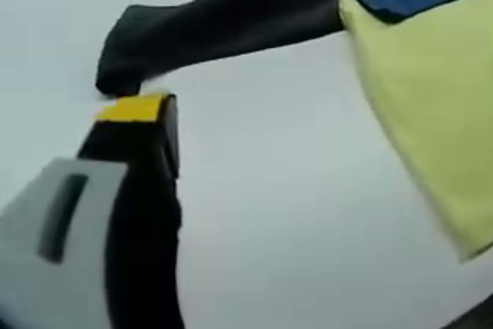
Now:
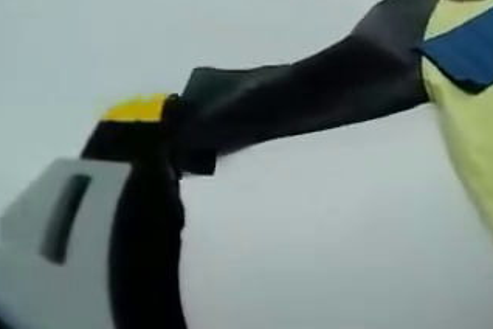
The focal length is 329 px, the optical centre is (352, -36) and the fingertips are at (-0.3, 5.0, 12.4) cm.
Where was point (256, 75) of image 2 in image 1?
[180, 7]
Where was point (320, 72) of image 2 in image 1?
out of view
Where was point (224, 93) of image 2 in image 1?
[148, 24]
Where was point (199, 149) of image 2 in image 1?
[123, 72]
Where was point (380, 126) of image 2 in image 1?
[294, 51]
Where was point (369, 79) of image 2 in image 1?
[285, 8]
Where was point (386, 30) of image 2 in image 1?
out of view
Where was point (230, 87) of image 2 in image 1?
[154, 19]
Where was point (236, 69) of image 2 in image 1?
[167, 6]
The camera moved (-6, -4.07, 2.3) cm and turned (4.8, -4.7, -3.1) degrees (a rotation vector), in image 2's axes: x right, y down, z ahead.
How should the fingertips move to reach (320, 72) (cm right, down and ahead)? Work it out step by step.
Match in image 1: out of view, so can't triangulate
Estimated depth ≈ 27.1 cm
Right of the camera ≈ -2.8 cm
Down from the camera ≈ 9.3 cm
From the fingertips = (right, down, depth) − fingertips = (-2.8, 9.3, 27.1) − (-0.3, 5.0, 12.4) = (-2.5, 4.3, 14.7) cm
If I closed now, would that point be between the fingertips? no
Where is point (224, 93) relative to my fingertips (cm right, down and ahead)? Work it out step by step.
Match in image 1: (148, 24)
Lens distortion: too large to triangulate
Estimated depth ≈ 24.0 cm
Right of the camera ≈ -10.5 cm
Down from the camera ≈ 10.6 cm
From the fingertips = (right, down, depth) − fingertips = (-10.5, 10.6, 24.0) − (-0.3, 5.0, 12.4) = (-10.2, 5.6, 11.6) cm
If I closed now, would that point be between the fingertips? no
